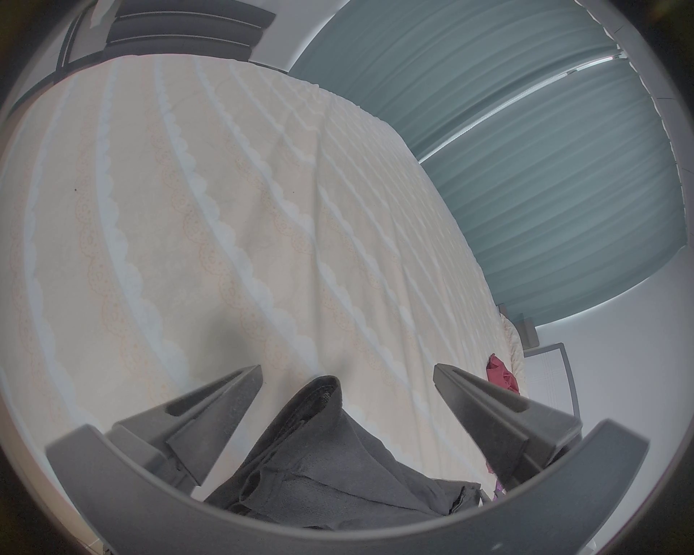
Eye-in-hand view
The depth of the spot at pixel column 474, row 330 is 50.6 centimeters.
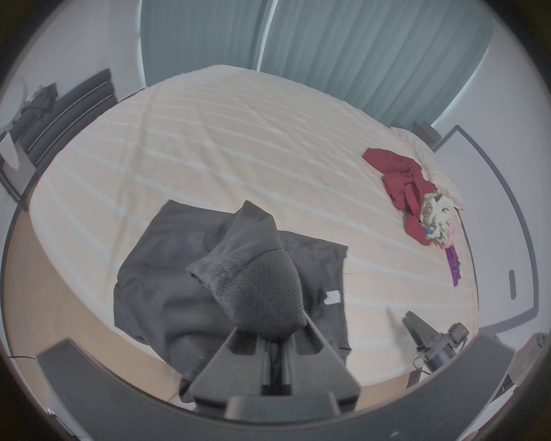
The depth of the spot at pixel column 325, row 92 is 106.2 centimeters.
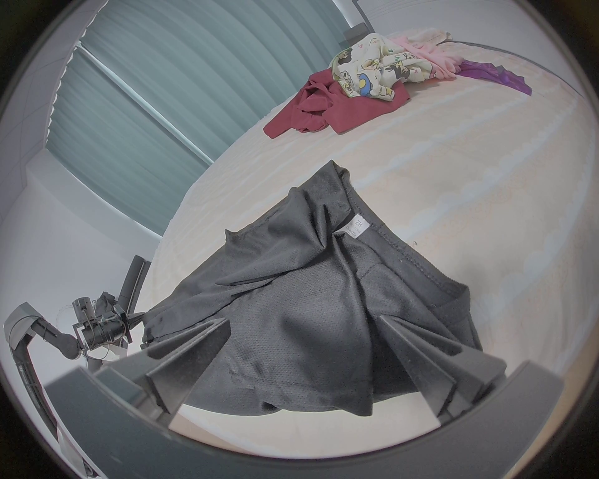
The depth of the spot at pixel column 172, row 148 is 124.4 centimeters.
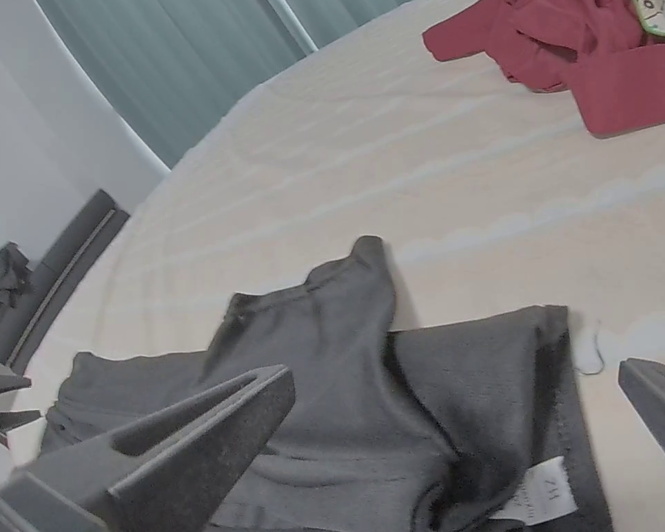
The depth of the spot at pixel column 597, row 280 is 12.4 centimeters.
